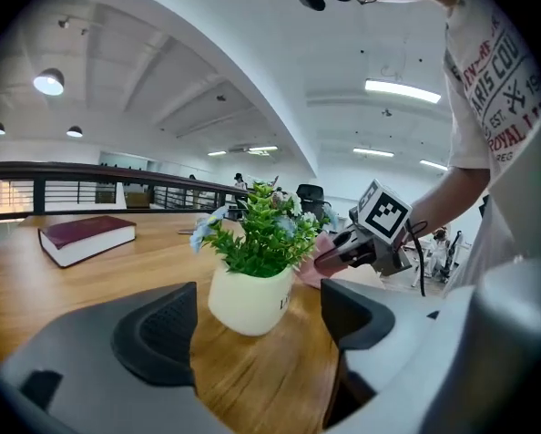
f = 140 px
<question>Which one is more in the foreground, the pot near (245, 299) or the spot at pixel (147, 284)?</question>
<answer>The pot near (245, 299)</answer>
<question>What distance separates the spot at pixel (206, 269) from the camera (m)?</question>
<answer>0.249 m</answer>
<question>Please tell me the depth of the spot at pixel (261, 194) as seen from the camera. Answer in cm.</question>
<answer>14.7 cm</answer>
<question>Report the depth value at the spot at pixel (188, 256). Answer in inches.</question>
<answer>11.1 in</answer>
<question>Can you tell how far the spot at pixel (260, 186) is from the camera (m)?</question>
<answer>0.147 m</answer>
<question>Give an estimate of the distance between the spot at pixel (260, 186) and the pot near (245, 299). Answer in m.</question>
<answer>0.119 m</answer>
